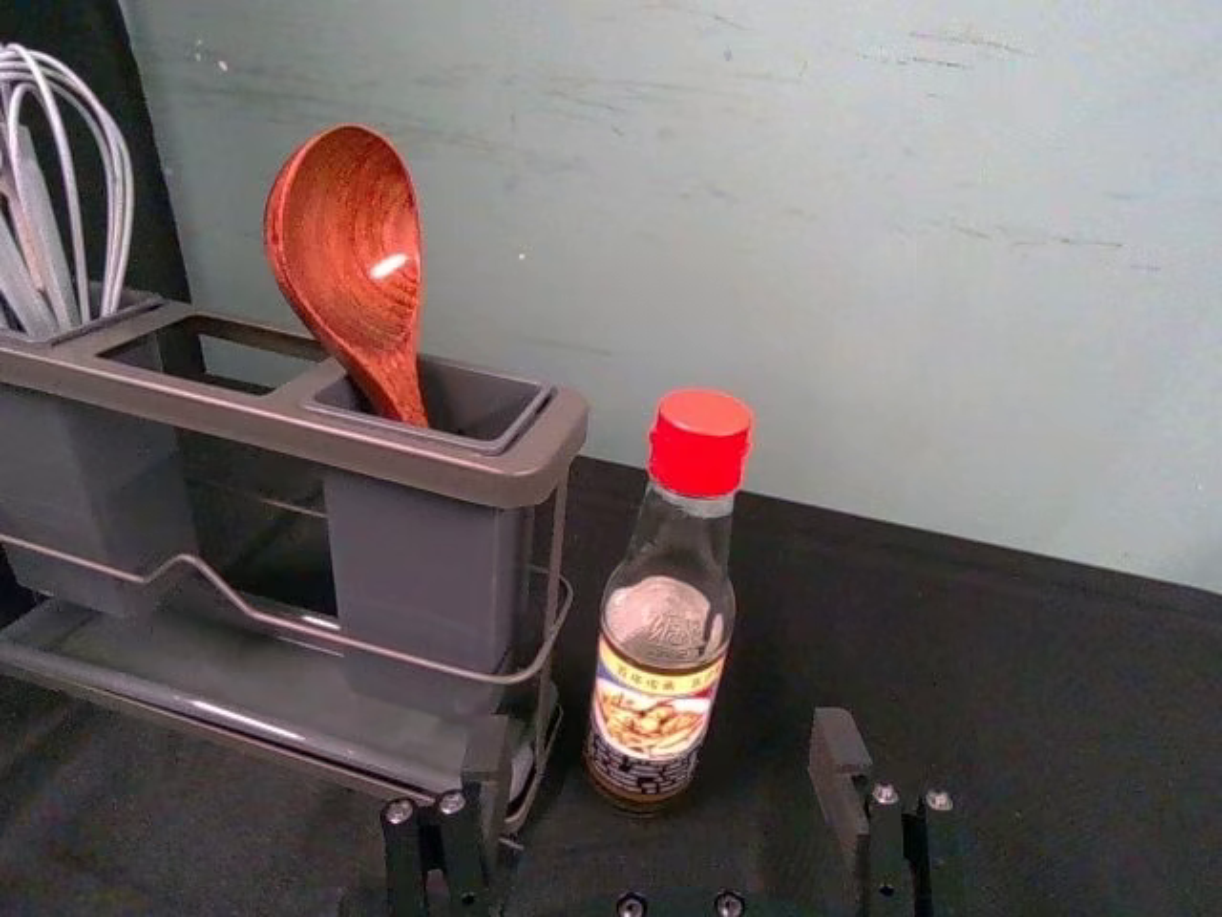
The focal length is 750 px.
Operator: Could you tell me the width of the bottle (mm)?
Robot: ~44mm
Operator: The red cap width (mm)?
Robot: ~29mm
Operator: Give me the direct distance from the bottle at (x=669, y=600) to the wooden spoon at (x=340, y=220). (Unit: mm)
Robot: ~157mm
Operator: How far into the scene is the red cap, counting from the camera (mm)?
Robot: ~217mm
Operator: Find the depth of the wooden spoon. (Unit: mm)
Robot: ~229mm
